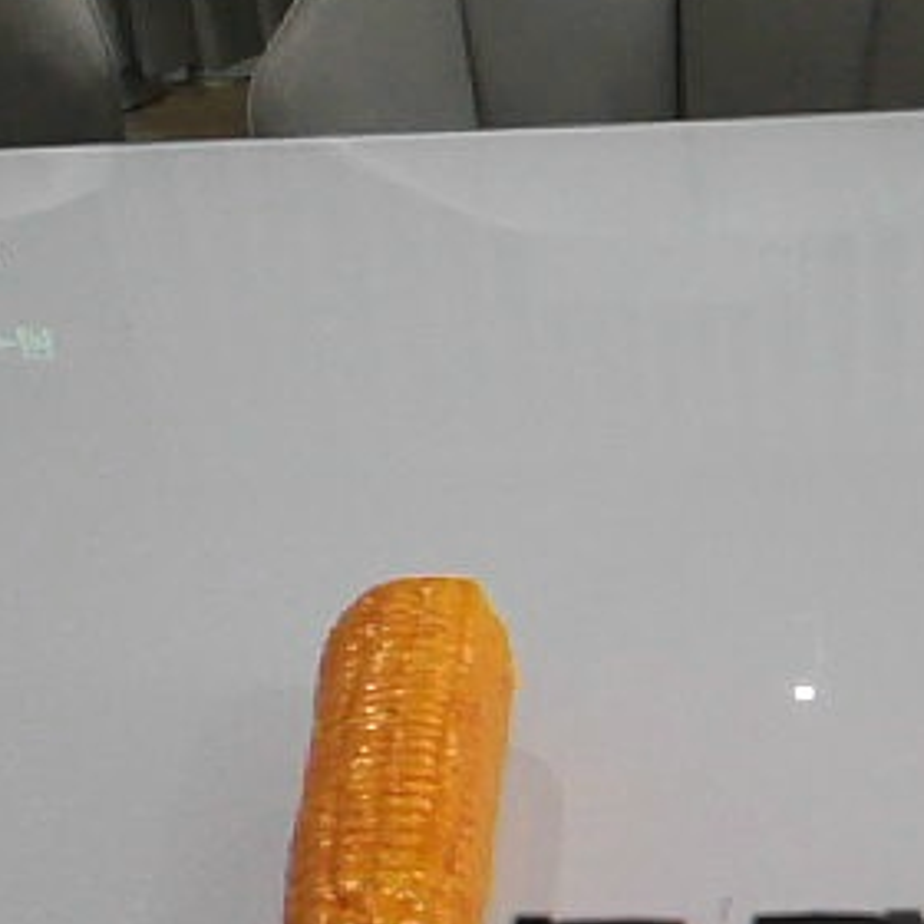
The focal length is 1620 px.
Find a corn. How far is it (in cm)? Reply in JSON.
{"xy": [404, 803], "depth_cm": 32.3}
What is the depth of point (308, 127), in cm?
94.4
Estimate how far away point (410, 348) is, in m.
0.617
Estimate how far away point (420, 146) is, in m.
0.833
